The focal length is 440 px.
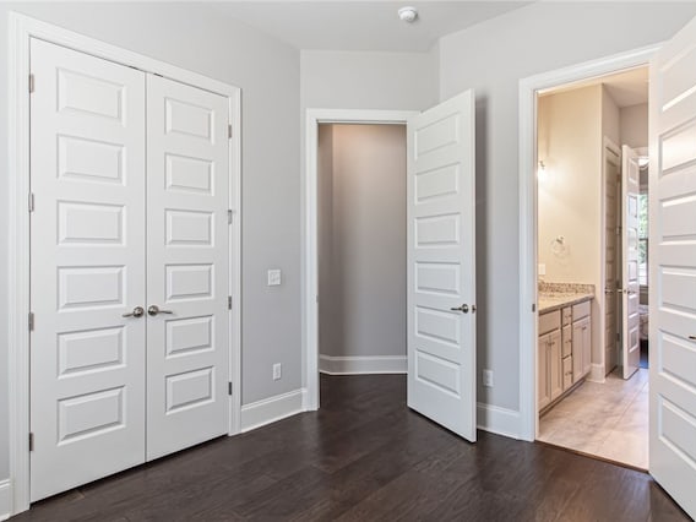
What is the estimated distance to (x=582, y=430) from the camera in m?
3.16

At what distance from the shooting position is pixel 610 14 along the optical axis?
264 cm

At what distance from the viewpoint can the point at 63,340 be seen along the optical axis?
2.31 metres

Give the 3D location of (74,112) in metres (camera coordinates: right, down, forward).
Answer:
(-1.45, -0.79, 2.32)

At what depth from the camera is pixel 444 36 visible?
338cm

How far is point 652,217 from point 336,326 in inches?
122

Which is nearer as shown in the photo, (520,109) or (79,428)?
(79,428)

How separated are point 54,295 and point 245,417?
4.98ft

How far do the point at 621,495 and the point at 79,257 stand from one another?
3105mm

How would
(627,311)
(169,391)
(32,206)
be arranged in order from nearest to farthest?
1. (32,206)
2. (169,391)
3. (627,311)

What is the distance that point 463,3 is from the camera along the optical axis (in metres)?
2.92

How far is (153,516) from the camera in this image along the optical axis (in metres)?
2.13

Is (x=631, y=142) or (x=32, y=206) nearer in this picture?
(x=32, y=206)

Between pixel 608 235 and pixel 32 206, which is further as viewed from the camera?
pixel 608 235

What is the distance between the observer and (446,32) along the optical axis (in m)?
3.33

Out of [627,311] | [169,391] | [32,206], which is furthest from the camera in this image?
[627,311]

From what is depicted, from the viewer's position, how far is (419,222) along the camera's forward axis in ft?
11.3

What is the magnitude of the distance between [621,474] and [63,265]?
327cm

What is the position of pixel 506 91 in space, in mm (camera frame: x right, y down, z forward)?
(1097, -1175, 3100)

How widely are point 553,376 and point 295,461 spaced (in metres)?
2.17

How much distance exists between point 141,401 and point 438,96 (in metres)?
3.01

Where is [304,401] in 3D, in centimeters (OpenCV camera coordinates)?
(-35, 113, 359)

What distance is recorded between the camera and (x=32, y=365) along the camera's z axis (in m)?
2.20
